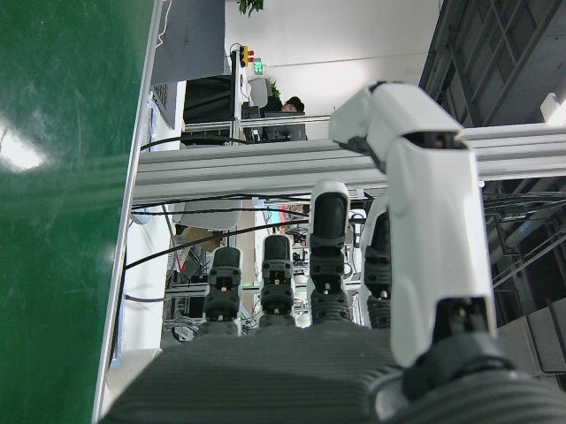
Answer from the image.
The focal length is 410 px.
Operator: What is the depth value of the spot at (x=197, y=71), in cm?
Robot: about 112.6 cm
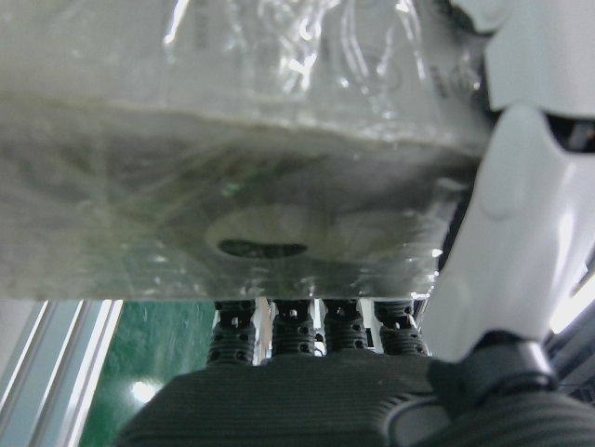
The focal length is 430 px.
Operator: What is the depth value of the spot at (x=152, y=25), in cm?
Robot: about 11.7 cm
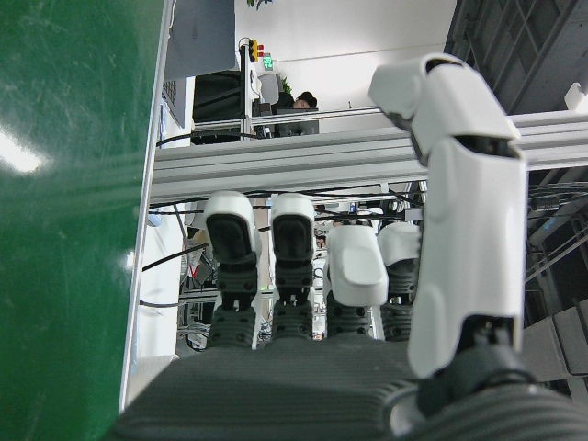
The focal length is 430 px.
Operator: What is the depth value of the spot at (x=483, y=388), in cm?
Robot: about 14.3 cm
